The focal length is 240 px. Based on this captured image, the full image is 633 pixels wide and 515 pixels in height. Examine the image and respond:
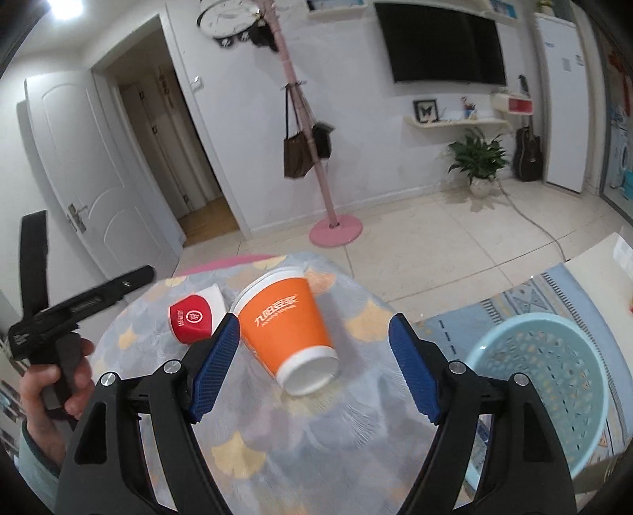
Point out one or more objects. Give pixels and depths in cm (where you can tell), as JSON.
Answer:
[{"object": "light blue perforated basket", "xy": [554, 392]}, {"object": "potted plant", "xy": [479, 163], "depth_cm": 132.0}, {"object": "red cup", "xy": [196, 319], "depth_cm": 24.5}, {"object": "pink coat stand", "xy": [317, 159], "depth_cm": 130.9}]

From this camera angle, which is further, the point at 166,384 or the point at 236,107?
the point at 236,107

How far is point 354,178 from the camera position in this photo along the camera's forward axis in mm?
1644

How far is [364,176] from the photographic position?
5.370ft

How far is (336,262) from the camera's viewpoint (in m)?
1.42

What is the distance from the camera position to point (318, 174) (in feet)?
4.58

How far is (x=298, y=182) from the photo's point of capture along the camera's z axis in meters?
1.63

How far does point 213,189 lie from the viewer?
2.99 meters

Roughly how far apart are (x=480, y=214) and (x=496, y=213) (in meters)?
0.13

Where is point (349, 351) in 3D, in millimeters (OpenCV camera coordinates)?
(29, 84, 208)

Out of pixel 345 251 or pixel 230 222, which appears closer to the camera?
pixel 345 251

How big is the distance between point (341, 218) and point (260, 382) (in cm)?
156.6

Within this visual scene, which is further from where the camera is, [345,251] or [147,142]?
[147,142]

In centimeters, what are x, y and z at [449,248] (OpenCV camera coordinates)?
(75.9, -5.3, 125.0)

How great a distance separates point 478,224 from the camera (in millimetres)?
1322

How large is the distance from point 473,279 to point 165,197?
328.4cm

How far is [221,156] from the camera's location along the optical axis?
1474 millimetres

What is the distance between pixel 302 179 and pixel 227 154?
548 millimetres
